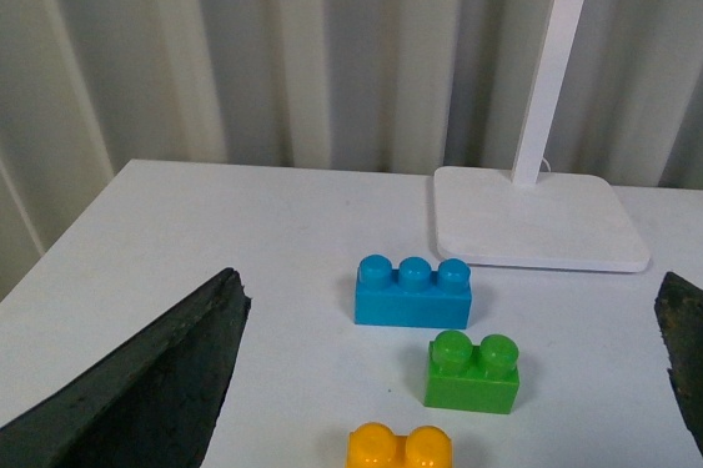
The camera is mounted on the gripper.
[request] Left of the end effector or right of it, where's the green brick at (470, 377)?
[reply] Right.
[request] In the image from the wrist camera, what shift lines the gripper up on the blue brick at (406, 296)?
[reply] Left by 0.00 m / down by 0.21 m.
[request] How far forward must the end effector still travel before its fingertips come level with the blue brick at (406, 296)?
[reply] About 0.23 m.
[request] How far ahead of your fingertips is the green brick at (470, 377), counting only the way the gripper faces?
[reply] About 0.16 m.
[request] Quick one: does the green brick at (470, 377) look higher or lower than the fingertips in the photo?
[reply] Lower.
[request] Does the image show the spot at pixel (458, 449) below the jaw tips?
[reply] Yes.
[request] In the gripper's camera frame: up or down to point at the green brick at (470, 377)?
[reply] Down.
